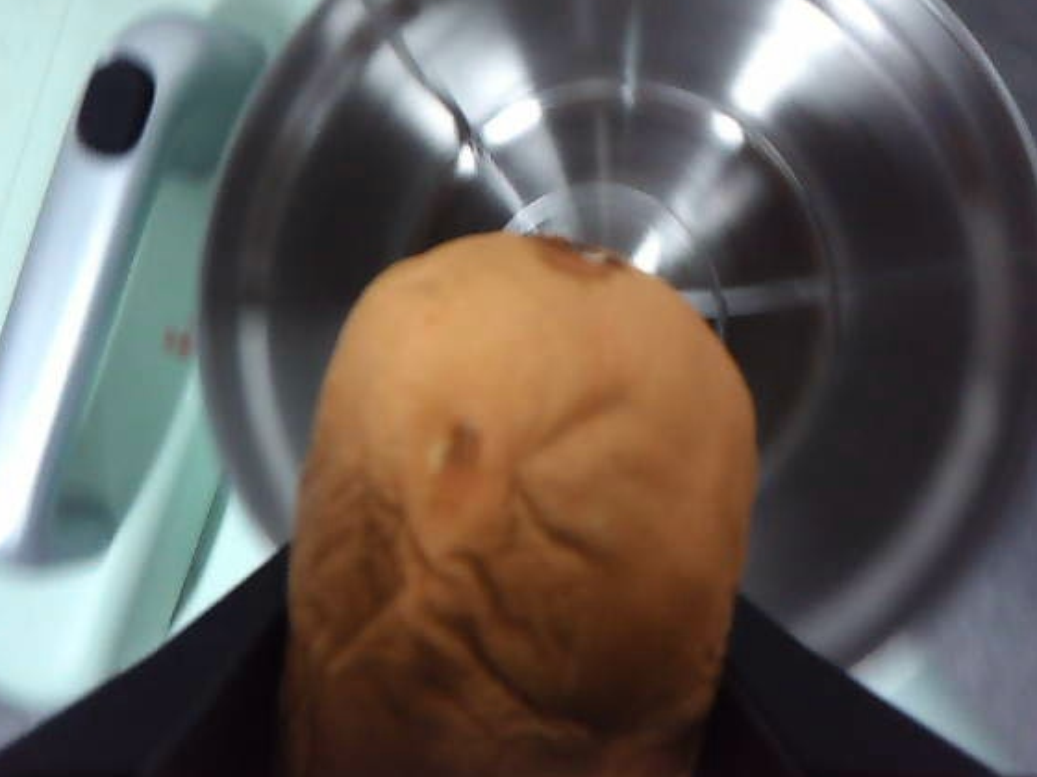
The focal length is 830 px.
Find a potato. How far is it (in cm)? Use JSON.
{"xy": [530, 480], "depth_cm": 7.3}
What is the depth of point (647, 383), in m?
0.076
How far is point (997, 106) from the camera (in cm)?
14.3
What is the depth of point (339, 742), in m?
0.075
